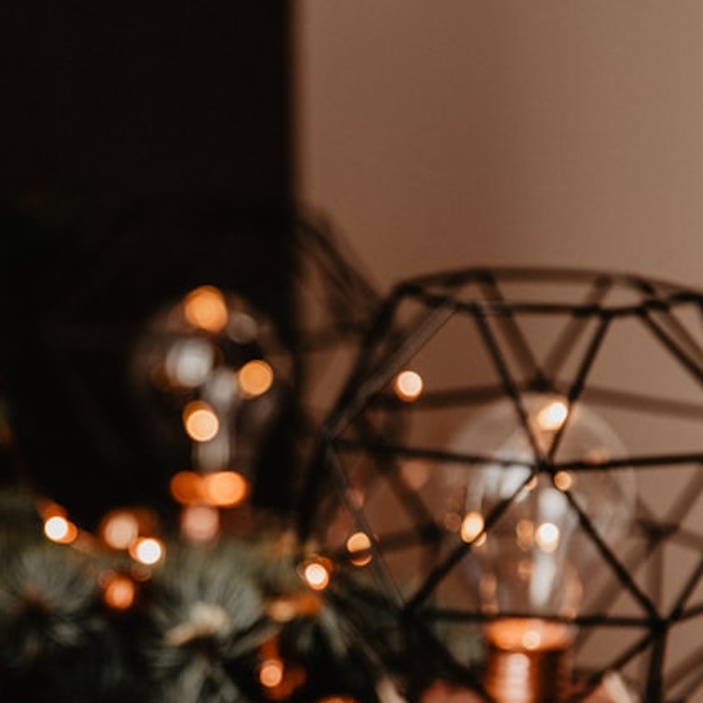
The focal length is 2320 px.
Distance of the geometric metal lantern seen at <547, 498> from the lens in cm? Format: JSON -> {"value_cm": 83.9}
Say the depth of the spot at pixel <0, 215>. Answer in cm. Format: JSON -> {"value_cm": 117.1}
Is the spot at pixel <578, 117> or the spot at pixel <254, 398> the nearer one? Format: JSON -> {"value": "spot at pixel <254, 398>"}
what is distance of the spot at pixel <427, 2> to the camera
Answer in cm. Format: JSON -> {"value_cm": 140.4}
